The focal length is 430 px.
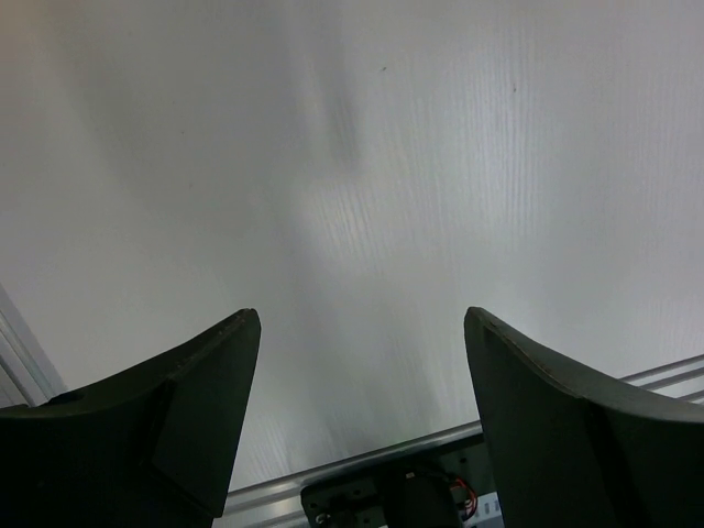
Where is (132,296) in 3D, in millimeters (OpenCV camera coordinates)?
(-151, 21, 287)

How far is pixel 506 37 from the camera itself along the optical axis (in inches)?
10.20

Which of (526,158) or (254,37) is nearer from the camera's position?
(254,37)

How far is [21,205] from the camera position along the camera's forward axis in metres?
0.253

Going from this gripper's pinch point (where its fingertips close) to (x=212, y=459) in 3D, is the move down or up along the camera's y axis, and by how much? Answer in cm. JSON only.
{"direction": "down", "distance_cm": 2.9}

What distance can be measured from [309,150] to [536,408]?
8.53 inches

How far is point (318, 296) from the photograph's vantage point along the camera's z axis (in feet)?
1.013

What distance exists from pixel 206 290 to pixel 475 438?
27.2 cm

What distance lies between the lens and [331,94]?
25.6cm

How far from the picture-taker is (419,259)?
0.310 meters

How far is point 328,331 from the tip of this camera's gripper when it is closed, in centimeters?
17.7

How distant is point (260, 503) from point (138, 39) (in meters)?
0.369

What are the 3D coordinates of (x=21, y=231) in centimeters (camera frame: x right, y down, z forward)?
(-20.5, -2.0, 25.9)

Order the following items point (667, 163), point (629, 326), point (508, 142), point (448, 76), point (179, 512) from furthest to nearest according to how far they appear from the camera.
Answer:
point (629, 326) > point (667, 163) > point (508, 142) > point (448, 76) > point (179, 512)

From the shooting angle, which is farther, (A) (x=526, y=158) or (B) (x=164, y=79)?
(A) (x=526, y=158)

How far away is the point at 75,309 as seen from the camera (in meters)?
0.284

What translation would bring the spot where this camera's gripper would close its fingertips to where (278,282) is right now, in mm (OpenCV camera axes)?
(-56, -7, 150)

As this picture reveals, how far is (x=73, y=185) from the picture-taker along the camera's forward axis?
0.253 m

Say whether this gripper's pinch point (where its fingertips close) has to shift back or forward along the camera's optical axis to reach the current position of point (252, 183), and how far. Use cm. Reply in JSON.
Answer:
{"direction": "forward", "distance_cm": 12.0}

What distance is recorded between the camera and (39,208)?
0.255 metres

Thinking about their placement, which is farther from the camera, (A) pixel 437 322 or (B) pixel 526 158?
(A) pixel 437 322

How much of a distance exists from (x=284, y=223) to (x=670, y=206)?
293mm

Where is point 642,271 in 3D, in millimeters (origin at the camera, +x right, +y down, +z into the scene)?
(233, 5, 348)

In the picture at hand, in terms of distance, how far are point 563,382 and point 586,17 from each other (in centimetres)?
27.0

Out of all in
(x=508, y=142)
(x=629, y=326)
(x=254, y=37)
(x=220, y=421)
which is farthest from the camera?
(x=629, y=326)

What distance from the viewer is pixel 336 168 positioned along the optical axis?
0.274 m

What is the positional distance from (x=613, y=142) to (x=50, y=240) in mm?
378
